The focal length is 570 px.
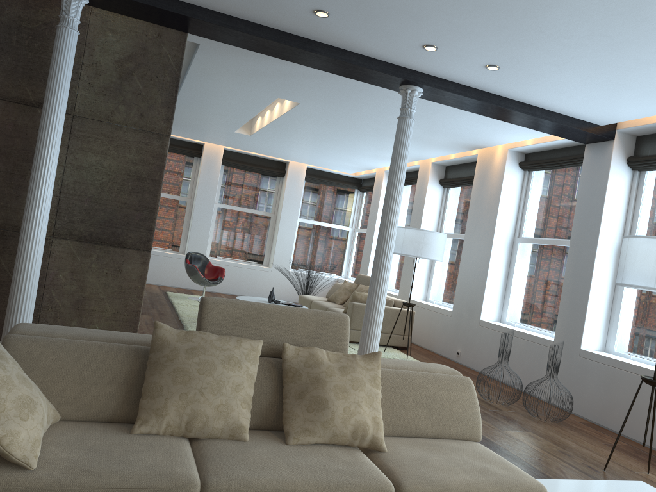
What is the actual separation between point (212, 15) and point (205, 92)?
2834 mm

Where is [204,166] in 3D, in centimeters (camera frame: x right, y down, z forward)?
(-252, -163, 1163)

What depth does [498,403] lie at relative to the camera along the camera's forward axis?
5795mm

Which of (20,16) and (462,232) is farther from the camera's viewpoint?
(462,232)

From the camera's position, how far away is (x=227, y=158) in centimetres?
1201

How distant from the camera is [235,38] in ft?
15.7

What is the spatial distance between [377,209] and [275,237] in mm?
2380

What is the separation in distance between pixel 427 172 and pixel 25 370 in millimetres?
8052

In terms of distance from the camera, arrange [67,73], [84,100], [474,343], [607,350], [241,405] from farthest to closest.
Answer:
1. [474,343]
2. [607,350]
3. [84,100]
4. [67,73]
5. [241,405]

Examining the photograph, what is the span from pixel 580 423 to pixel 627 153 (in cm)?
285

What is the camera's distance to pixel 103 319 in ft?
15.6

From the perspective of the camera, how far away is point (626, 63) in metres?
4.22

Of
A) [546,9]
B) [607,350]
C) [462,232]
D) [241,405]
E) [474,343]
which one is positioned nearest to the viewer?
[241,405]

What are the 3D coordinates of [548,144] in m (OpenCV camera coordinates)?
(2.73, -1.25, 7.02)

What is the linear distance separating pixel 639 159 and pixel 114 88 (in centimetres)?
513

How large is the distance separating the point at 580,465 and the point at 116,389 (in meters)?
3.42

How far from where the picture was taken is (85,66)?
15.2ft

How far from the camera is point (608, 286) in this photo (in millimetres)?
6024

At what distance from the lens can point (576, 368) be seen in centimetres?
595

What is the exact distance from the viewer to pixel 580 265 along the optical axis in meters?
6.13

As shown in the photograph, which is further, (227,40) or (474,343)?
(474,343)

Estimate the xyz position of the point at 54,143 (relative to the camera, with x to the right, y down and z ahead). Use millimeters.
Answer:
(-2079, -777, 4322)
